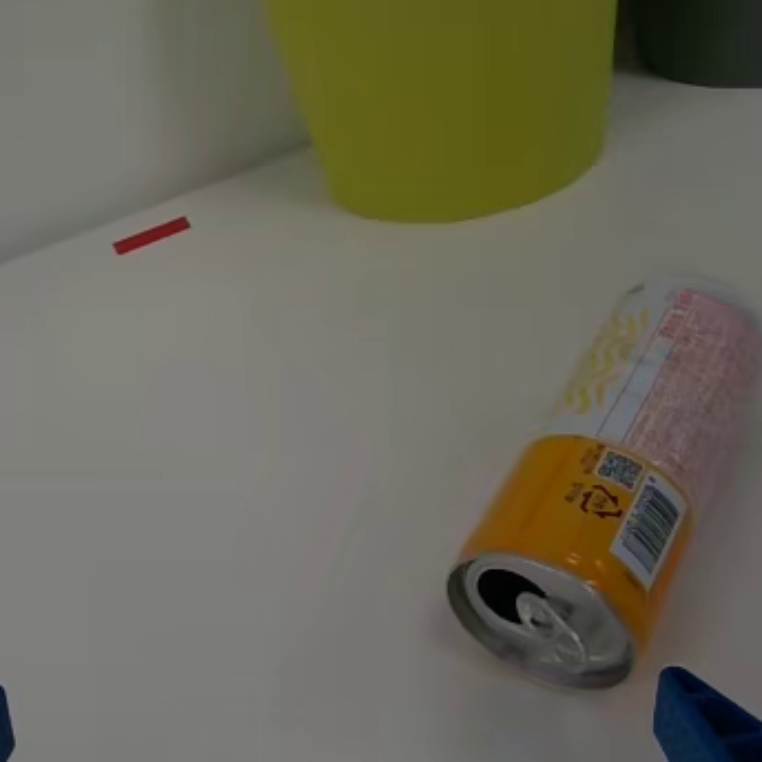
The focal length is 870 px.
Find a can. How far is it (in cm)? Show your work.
Location: (585, 546)
Edges: (542, 433), (694, 519)
Size in the image = sqrt((694 - 542)**2 + (519 - 433)**2) = 175 px
Actual size ~ 4.6 cm
Depth = focal length * actual size / size in the image = 870 * 4.6 / 175 = 22.9 cm
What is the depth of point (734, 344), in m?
0.264
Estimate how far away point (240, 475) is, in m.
0.335
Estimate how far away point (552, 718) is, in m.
0.227
